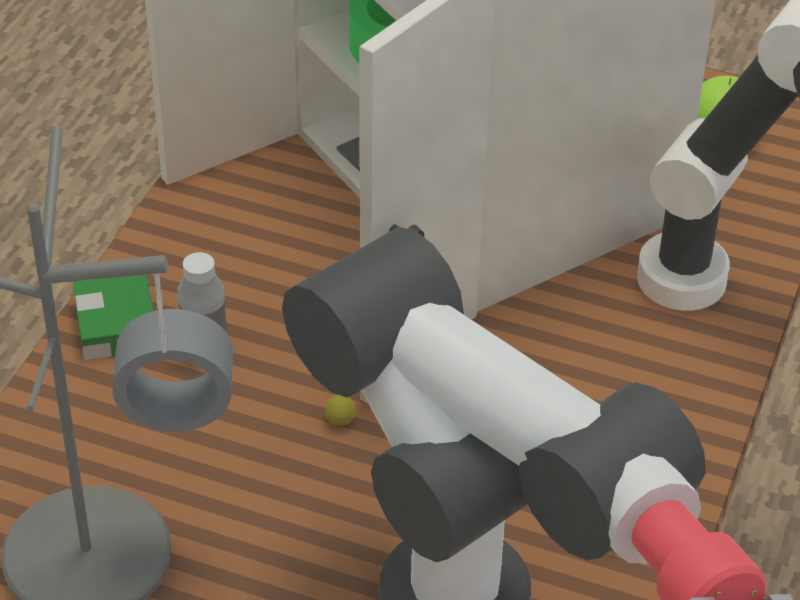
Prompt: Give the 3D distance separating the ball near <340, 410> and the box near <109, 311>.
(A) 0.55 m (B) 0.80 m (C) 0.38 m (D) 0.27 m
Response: D

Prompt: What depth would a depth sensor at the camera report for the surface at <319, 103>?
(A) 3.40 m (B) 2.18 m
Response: B

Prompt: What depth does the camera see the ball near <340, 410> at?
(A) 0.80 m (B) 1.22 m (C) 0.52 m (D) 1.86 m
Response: D

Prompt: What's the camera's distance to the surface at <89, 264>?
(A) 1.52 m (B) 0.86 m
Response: A

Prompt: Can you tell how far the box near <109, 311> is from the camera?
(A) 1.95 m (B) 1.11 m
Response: A

